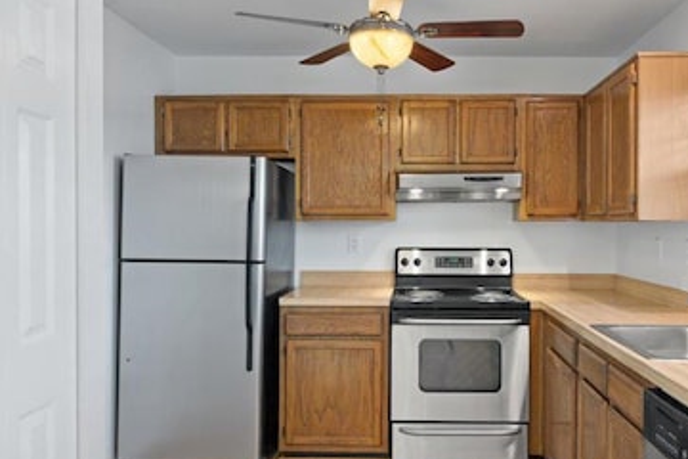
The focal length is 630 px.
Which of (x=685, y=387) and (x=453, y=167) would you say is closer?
(x=685, y=387)

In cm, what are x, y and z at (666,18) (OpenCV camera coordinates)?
(176, -115, 330)

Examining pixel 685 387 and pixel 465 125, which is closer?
pixel 685 387

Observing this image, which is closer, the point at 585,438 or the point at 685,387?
the point at 685,387

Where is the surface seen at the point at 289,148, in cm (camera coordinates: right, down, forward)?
(-34, -52, 406)

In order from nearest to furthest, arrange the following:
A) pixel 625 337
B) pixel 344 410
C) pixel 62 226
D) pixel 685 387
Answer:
pixel 685 387 → pixel 62 226 → pixel 625 337 → pixel 344 410

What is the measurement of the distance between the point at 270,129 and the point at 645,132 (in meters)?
2.25

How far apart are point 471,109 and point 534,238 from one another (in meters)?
0.98

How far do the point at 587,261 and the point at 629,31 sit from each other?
1497 millimetres

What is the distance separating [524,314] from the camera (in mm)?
3464

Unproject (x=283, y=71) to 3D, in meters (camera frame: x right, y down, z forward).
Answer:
(-0.40, -1.07, 4.32)

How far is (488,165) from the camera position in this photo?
13.0 ft

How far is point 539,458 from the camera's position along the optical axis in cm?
357

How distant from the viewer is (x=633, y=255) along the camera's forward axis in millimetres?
3756

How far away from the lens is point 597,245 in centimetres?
415

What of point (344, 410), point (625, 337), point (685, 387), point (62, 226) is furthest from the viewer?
point (344, 410)

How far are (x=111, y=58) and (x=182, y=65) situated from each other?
0.91 metres

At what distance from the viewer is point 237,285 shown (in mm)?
3497

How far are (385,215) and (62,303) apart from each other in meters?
2.41

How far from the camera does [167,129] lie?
162 inches

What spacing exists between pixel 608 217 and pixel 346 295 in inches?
63.2

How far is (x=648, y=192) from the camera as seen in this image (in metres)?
2.85

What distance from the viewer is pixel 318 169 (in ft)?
13.3
